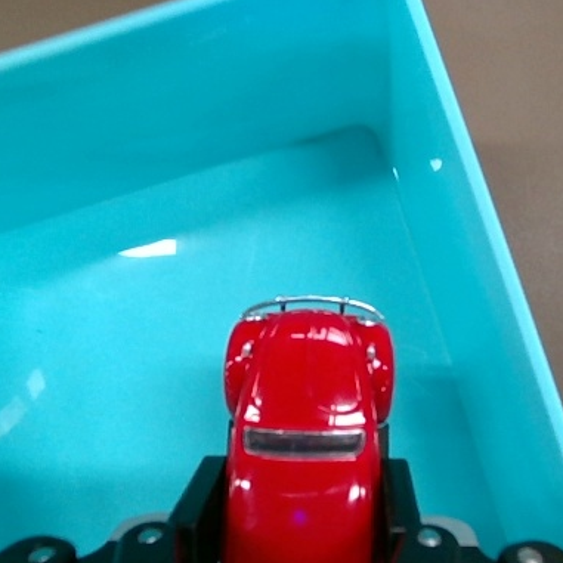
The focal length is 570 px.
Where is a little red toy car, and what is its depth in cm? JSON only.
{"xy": [309, 358], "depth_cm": 14.3}
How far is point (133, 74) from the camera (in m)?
0.184
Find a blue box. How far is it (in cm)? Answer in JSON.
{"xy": [90, 192], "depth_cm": 25.0}
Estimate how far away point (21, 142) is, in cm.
19.9
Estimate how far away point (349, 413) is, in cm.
13.7
